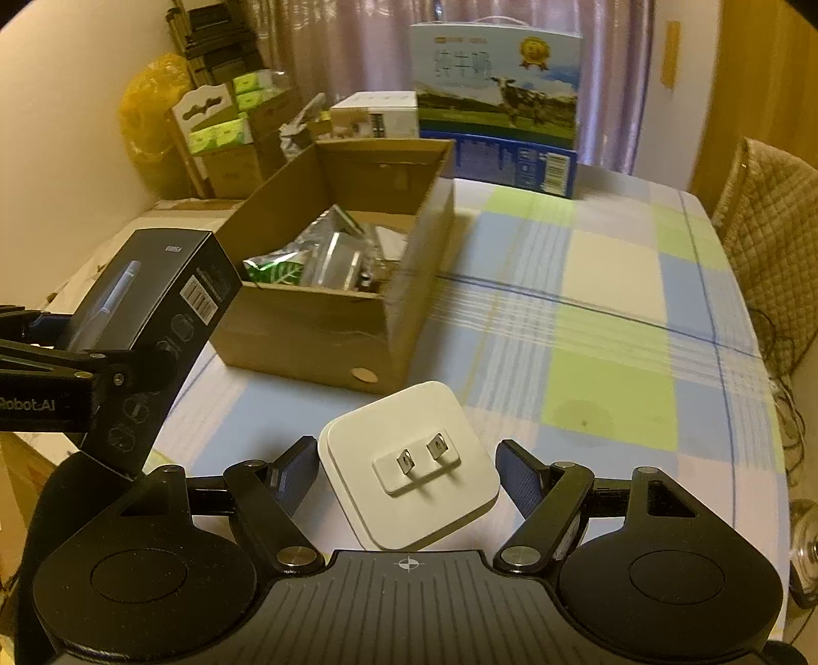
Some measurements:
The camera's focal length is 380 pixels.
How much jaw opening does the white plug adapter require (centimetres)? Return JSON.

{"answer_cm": 5.2}

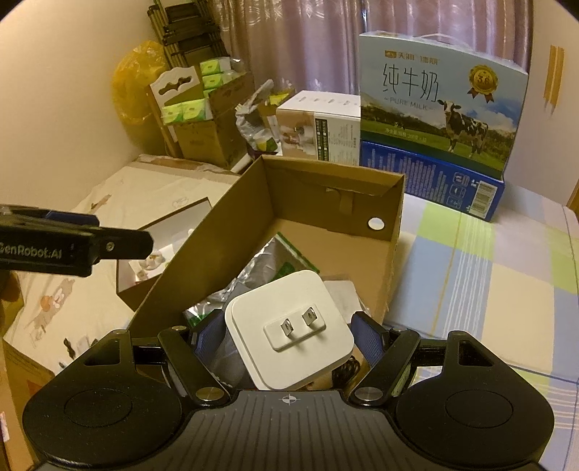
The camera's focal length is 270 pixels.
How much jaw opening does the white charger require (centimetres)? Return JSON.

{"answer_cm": 5.3}

